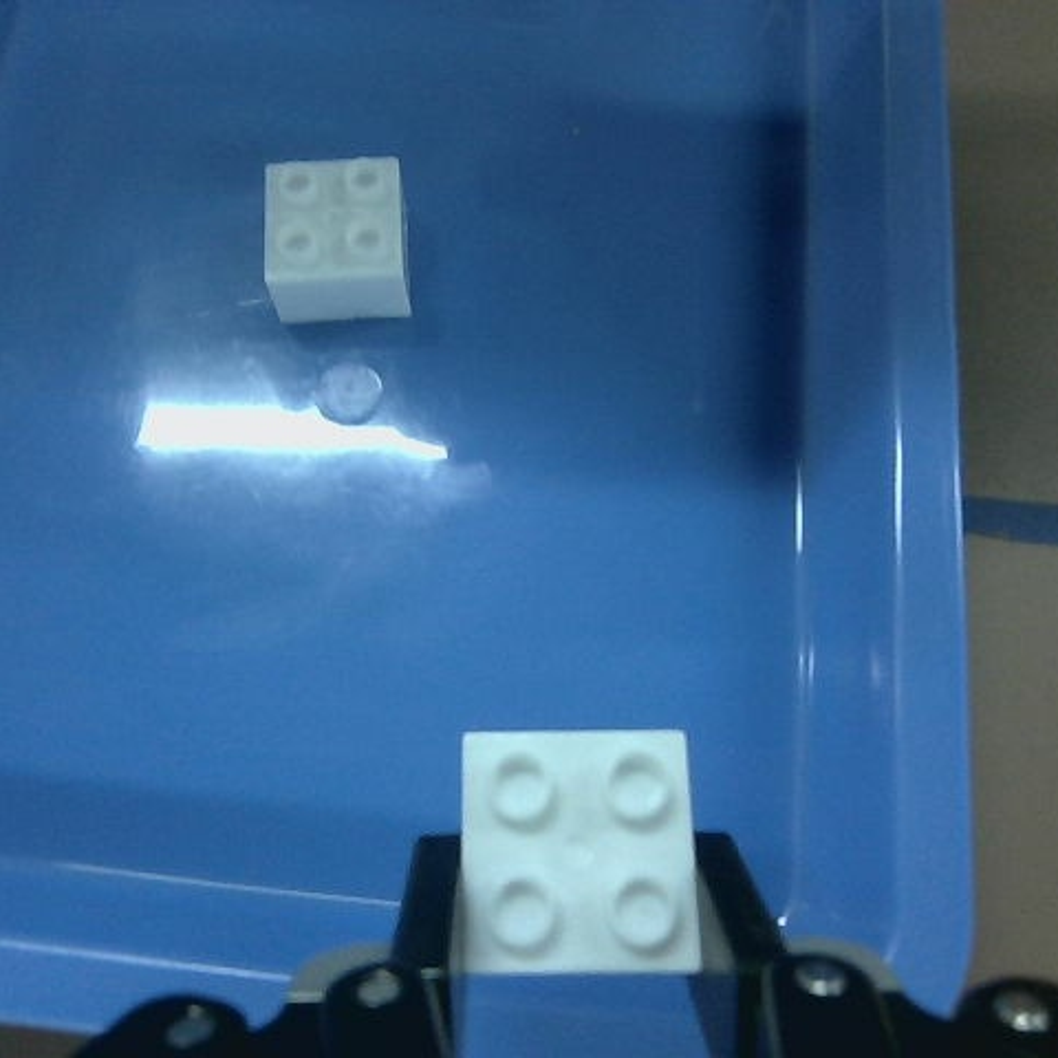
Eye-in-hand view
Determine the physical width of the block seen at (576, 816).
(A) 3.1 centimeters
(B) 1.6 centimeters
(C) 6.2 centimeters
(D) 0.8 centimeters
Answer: A
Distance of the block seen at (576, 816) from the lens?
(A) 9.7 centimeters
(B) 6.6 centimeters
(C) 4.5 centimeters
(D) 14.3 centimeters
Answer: D
